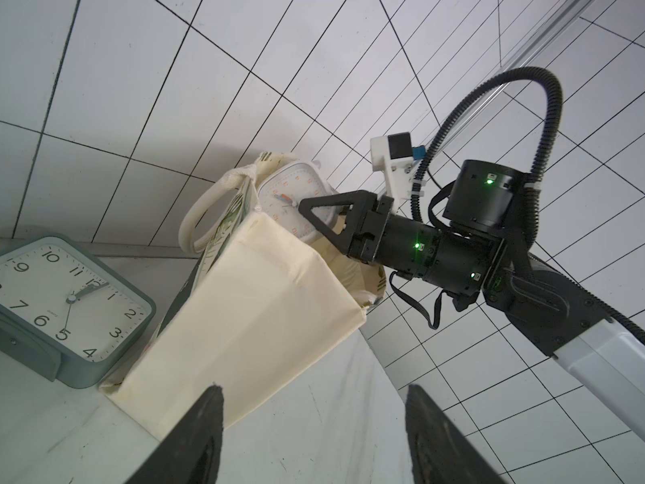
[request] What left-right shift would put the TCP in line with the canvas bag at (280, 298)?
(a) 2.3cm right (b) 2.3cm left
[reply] (b) 2.3cm left
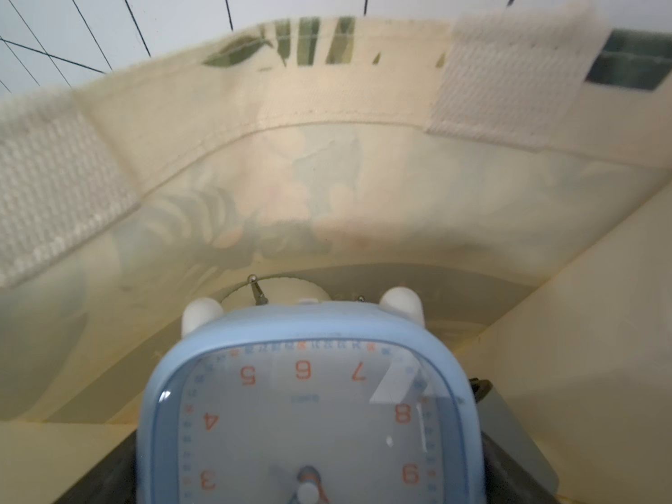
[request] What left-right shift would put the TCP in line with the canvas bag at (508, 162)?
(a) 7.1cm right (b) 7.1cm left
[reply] (a) 7.1cm right
